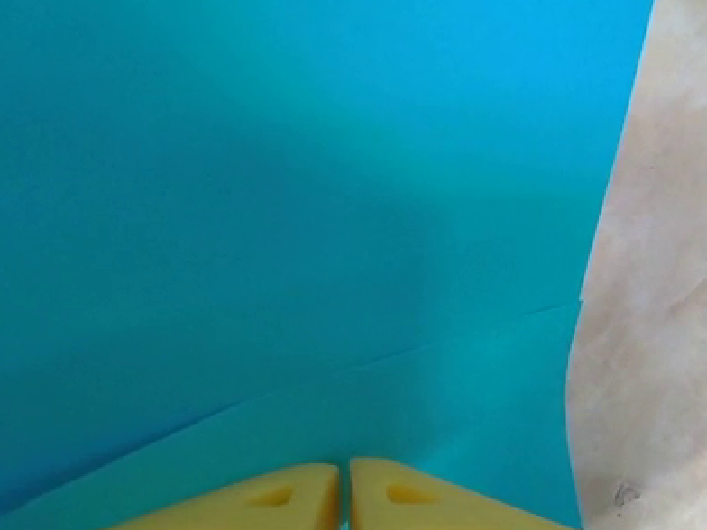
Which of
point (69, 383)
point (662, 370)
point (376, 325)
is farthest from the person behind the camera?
point (662, 370)

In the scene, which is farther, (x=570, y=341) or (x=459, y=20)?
(x=570, y=341)

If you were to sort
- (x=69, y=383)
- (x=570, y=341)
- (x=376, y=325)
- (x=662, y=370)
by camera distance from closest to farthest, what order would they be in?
(x=69, y=383) → (x=376, y=325) → (x=570, y=341) → (x=662, y=370)

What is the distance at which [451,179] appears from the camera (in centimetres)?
8.8

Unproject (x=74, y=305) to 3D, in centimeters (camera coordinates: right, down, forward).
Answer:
(-2.5, 0.4, 6.4)

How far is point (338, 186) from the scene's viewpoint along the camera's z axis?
7.8 centimetres

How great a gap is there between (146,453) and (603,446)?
0.098 m

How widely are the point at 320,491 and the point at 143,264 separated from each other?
33mm

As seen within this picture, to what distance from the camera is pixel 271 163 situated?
0.235 feet

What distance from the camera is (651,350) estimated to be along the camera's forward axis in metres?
0.140

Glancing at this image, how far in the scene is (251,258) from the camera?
2.92 inches

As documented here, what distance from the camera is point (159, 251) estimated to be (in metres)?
0.068

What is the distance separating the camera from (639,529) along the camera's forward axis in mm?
169

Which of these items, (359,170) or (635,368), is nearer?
(359,170)

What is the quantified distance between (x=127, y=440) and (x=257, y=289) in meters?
0.020

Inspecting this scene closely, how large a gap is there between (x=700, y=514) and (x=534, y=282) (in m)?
0.124

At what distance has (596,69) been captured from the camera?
0.323 ft

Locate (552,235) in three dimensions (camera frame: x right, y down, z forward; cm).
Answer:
(2.9, -0.5, 10.6)

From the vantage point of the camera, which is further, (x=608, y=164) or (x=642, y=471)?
(x=642, y=471)

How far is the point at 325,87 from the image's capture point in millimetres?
72

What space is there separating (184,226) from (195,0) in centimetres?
2.1

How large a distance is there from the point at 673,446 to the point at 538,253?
0.280 ft

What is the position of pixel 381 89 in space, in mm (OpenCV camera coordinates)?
(3, -19, 77)
